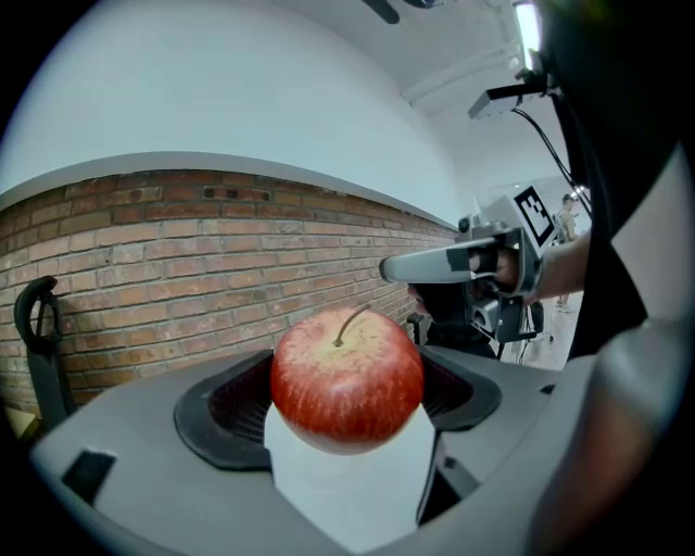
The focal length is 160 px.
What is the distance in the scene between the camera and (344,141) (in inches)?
23.13

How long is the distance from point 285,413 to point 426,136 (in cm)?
229.5

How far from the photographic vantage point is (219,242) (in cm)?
42.4

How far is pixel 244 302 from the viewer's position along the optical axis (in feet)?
1.552

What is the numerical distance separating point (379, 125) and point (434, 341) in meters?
1.640

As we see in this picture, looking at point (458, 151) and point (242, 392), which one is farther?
point (458, 151)

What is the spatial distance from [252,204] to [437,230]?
1.817 metres

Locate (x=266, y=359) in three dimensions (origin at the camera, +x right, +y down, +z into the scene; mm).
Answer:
(-37, 39, 66)

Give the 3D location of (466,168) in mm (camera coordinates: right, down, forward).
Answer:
(2329, -2079, 2440)

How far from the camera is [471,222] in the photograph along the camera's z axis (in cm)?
16.1

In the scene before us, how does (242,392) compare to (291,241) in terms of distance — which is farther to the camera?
(291,241)

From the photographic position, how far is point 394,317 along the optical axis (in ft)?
3.414

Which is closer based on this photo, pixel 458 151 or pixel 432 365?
pixel 432 365

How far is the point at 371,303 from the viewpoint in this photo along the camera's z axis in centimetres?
88.3

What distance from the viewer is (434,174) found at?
141.1 cm

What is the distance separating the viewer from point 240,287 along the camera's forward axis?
0.466 metres

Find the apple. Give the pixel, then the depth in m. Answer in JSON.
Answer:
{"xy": [345, 374], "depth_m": 0.053}

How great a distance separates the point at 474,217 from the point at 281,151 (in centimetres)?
53.0
